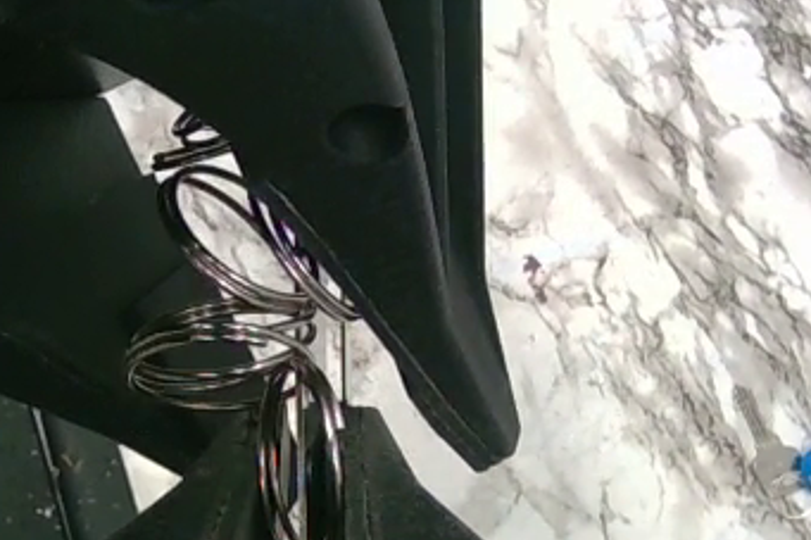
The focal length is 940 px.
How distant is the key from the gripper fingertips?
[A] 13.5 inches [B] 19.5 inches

A

